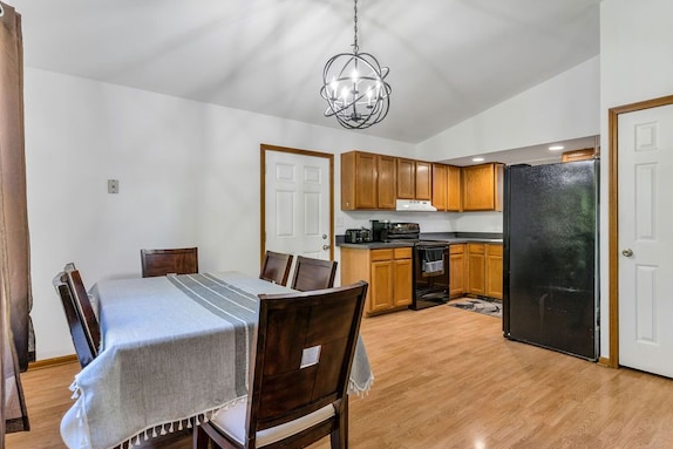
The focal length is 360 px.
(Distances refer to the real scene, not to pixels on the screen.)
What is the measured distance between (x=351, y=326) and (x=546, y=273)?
2647 mm

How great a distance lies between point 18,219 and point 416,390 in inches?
91.6

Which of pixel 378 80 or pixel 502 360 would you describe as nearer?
pixel 378 80

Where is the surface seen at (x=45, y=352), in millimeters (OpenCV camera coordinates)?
(-2325, 1025, 3012)

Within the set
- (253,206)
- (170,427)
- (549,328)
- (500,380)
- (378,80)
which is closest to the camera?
(170,427)

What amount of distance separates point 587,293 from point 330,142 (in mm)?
3184

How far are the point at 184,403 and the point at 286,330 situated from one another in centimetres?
52

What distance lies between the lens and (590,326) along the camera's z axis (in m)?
2.92

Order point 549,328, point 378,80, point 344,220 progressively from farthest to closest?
point 344,220 → point 549,328 → point 378,80

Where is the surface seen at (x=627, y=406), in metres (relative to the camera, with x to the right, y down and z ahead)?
(1.83, 1.14, 2.20)

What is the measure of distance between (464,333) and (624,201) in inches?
72.7

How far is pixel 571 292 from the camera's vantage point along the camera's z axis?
120 inches

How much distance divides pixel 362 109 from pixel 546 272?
2383 millimetres

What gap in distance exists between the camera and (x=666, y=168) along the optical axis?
2.57 m

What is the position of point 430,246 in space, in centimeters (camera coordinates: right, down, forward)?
(125, 30, 476)

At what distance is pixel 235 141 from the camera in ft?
12.7

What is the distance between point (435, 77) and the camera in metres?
3.82

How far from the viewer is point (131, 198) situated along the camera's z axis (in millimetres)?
3332

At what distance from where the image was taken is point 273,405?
122cm

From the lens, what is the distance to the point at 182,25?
2636 millimetres

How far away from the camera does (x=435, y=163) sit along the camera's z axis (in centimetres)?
538

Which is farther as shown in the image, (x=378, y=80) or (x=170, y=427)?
(x=378, y=80)

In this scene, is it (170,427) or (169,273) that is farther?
(169,273)
